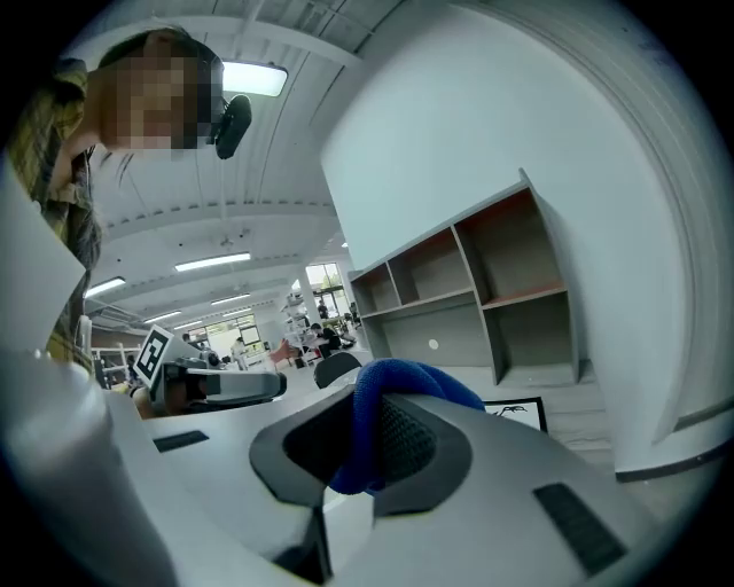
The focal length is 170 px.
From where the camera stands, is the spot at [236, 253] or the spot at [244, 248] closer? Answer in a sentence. Pretty sure it's the spot at [236, 253].
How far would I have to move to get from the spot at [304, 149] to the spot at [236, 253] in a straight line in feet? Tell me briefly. 5.8 ft or so.
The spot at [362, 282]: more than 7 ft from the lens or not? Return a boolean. False
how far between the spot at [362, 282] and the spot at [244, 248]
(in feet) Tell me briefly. Somewhere around 9.8 ft.
